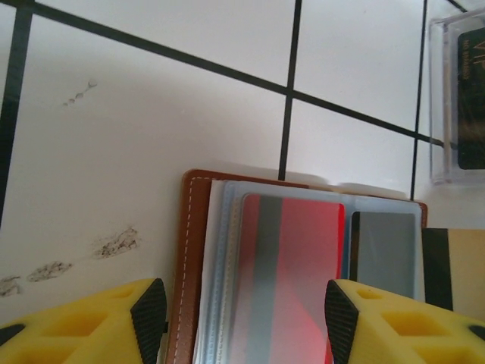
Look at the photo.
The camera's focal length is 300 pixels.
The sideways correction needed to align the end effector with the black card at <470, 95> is 14.6cm right.
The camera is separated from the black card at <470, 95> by 19.1cm.
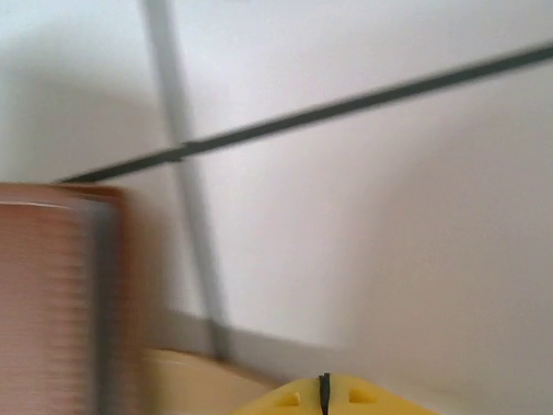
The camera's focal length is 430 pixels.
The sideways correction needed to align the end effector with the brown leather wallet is 6.5cm left.
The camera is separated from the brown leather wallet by 10.4cm.
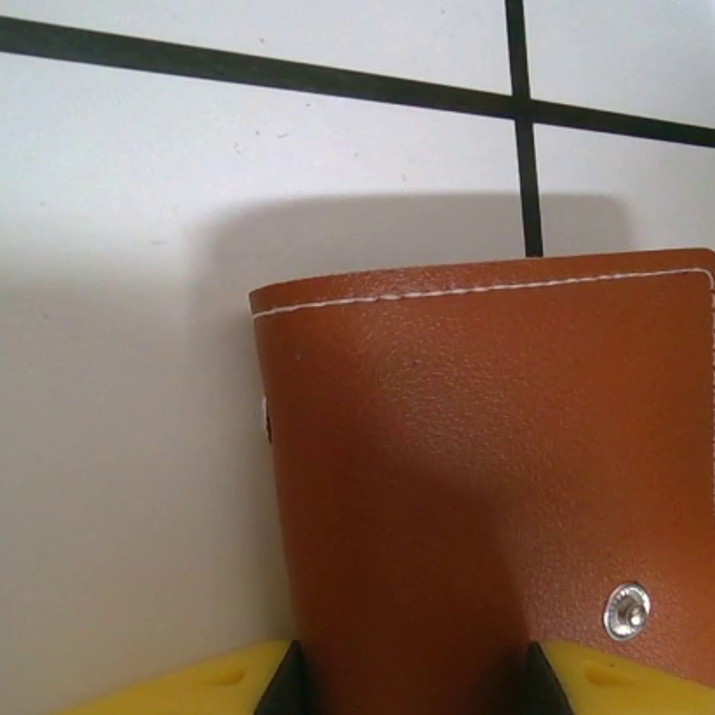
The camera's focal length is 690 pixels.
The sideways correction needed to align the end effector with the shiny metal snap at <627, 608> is 3.1cm right.
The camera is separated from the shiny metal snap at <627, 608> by 10.0cm.
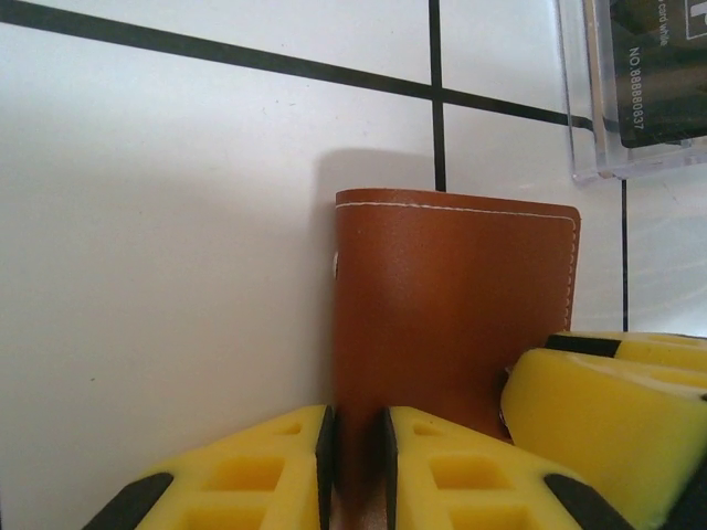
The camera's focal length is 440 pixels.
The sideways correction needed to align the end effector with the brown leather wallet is 2.2cm right.
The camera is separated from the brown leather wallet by 9.7cm.
